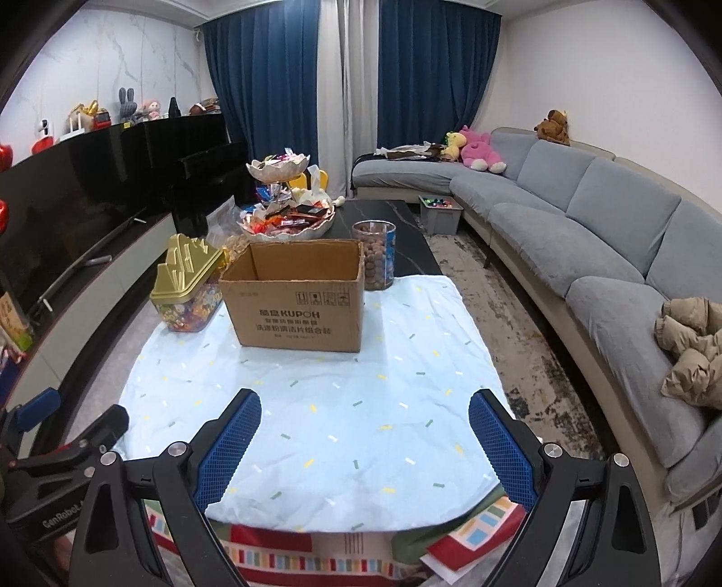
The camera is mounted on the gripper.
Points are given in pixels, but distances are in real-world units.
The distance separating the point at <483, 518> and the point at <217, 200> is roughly 243.7 cm.
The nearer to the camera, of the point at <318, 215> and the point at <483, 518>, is the point at <483, 518>.
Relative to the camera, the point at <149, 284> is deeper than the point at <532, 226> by 34.9 cm.
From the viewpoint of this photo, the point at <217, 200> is 191.5 cm away.
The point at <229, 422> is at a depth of 8.4 cm.
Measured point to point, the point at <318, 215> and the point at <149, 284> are 136.3 cm apart.
